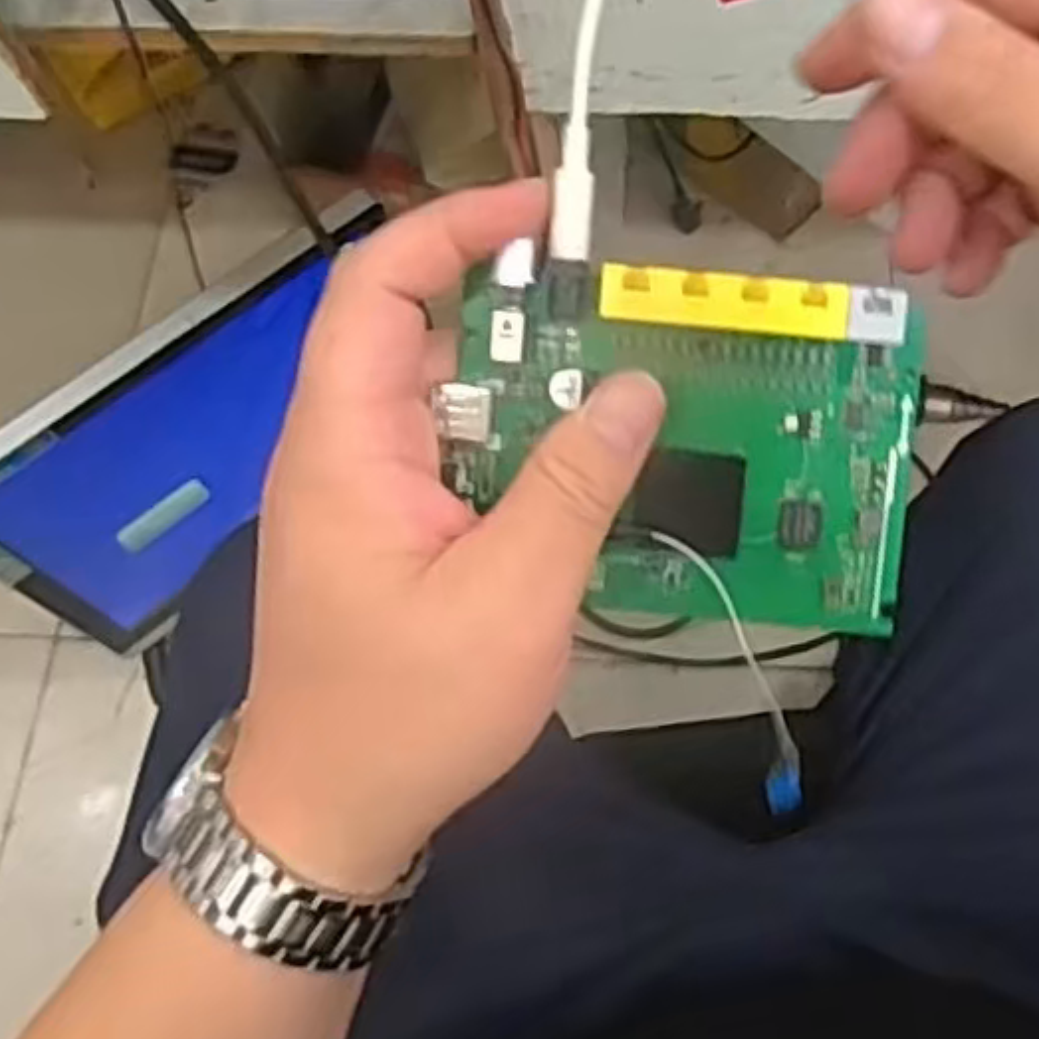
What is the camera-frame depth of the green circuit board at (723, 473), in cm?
28.6
